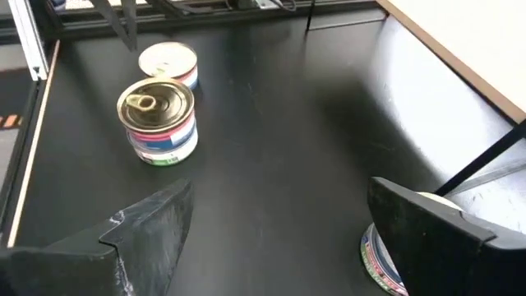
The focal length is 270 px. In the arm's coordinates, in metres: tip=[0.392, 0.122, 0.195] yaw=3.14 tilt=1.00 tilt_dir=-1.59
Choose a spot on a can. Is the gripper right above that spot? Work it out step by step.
Can: at (168, 58)
Where the gripper would land: (269, 284)
Offset right in the picture ≈ -0.151 m
Offset up in the picture ≈ 0.304 m
Picture right, in the arm's axes = (cos(yaw), sin(yaw)) = (cos(3.14), sin(3.14)) = (-1.000, 0.002)
Picture up, in the arm's axes = (-sin(yaw), cos(yaw)) = (-0.002, -1.000)
Move = offset right × picture right + offset up × picture up = -0.151 × (-1.000, 0.002) + 0.304 × (-0.002, -1.000) = (0.150, -0.304) m
Target = tip + move = (0.392, 0.122) + (0.150, -0.304) = (0.542, -0.182) m
Length of the move = √(0.150² + (-0.304)²) = 0.339 m
Lined up (within 0.02 m)? 0.339 ≥ 0.02, so no
